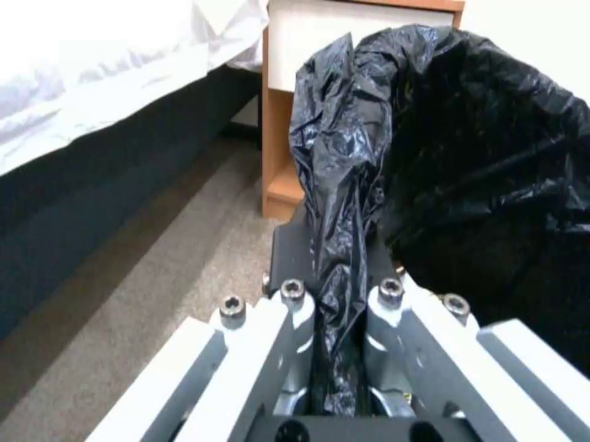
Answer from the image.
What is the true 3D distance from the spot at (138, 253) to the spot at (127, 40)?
about 0.458 m
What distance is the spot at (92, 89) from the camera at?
about 0.337 m
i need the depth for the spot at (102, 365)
about 0.526 m
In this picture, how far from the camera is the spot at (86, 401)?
about 0.483 m
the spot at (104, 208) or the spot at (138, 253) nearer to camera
the spot at (104, 208)
